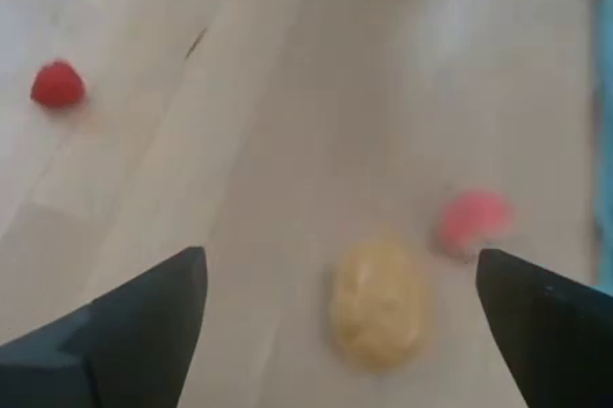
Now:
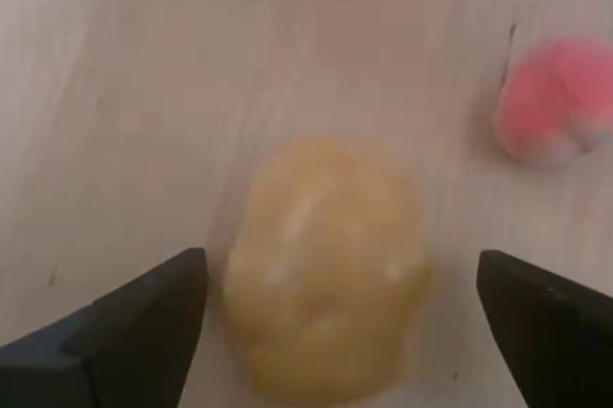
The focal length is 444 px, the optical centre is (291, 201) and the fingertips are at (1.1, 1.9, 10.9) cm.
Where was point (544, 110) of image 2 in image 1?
[465, 226]
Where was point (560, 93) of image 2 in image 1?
[472, 217]
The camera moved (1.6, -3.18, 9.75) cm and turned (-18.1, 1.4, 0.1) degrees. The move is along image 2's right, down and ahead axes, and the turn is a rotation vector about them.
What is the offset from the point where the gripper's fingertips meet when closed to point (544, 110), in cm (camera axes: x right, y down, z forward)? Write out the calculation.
Same point in image 1: (465, 226)
Lens distortion: small
Without the rotation = (465, 226) rotated by (18.1, -1.4, -0.1) degrees = (458, 83)
Parallax in x = 458 − 544 = -86 px
Pixels from centre = 458 − 291 = 167 px
Depth = (focal length × move right − pixels from centre × move ahead) / parallax = (444 × 1.6 − 167 × 9.75) / (-86) = (710.4 − 1628.25) / (-86) = -917.85 / (-86) = 10.7 cm
Right of the camera = (x − centre x) × depth / focal length = (544 − 291) × 10.7 / 444 = 6.1 cm
Down from the camera = (y − centre y) × depth / focal length = (110 − 201) × 10.7 / 444 = -2.2 cm
From the fingertips = (right, down, depth) − fingertips = (6.1, -2.2, 10.7) − (1.1, 1.9, 10.9) = (5.0, -4.1, -0.2) cm
Is that point where the fingertips would close? no
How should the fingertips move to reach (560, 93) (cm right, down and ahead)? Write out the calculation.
Same point in image 1: (472, 217)
Lens distortion: small
Without the rotation = (472, 217) rotated by (18.1, -1.4, -0.1) degrees = (466, 74)
Parallax in x = 466 − 560 = -94 px
Pixels from centre = 466 − 291 = 175 px
Depth = (focal length × move right − pixels from centre × move ahead) / parallax = (444 × 1.6 − 175 × 9.75) / (-94) = (710.4 − 1706.25) / (-94) = -995.85 / (-94) = 10.6 cm
Right of the camera = (x − centre x) × depth / focal length = (560 − 291) × 10.6 / 444 = 6.4 cm
Down from the camera = (y − centre y) × depth / focal length = (93 − 201) × 10.6 / 444 = -2.6 cm
From the fingertips = (right, down, depth) − fingertips = (6.4, -2.6, 10.6) − (1.1, 1.9, 10.9) = (5.3, -4.5, -0.3) cm
Is that point where the fingertips would close? no
